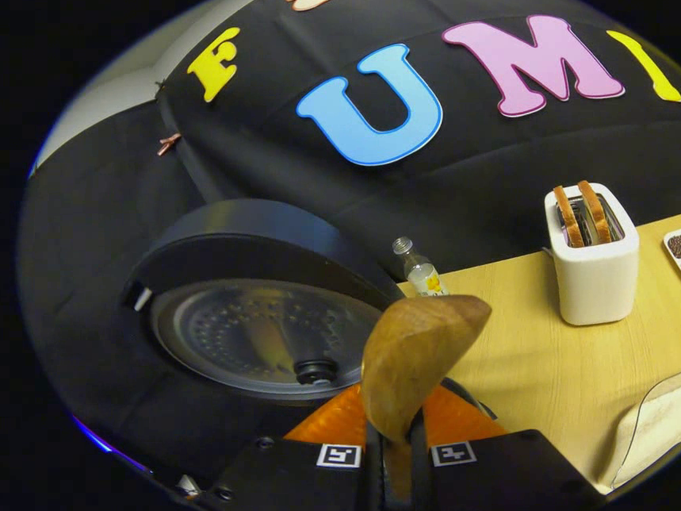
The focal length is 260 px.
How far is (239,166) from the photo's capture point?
0.697m

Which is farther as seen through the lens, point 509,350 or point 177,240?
point 509,350

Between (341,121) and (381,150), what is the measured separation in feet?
0.450

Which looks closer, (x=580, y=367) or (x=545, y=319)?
(x=580, y=367)

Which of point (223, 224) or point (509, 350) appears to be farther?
point (509, 350)

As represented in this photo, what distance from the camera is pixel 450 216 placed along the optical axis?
22.45 inches

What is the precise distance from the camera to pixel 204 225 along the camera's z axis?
0.099 metres

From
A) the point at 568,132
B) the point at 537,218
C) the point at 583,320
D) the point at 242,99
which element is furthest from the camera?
the point at 242,99

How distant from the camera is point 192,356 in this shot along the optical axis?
17.9cm

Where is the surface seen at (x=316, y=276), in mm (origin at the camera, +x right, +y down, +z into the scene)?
(-10, 10, 109)

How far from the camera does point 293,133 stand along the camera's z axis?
24.62 inches

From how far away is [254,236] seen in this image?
3.79 inches

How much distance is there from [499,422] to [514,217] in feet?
1.647

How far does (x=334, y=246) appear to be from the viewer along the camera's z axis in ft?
0.383

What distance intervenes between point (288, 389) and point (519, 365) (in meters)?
0.338

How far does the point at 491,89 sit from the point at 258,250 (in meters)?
0.569

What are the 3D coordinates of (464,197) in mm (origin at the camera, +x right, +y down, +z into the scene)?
(284, -157, 526)

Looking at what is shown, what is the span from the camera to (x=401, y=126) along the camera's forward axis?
0.498 m

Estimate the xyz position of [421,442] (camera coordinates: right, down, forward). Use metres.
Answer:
(0.024, 0.075, 0.063)

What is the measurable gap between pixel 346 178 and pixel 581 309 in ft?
2.055

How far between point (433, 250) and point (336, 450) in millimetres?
638

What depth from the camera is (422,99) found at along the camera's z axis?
435 mm

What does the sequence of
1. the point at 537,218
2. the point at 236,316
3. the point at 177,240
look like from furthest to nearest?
the point at 537,218
the point at 236,316
the point at 177,240
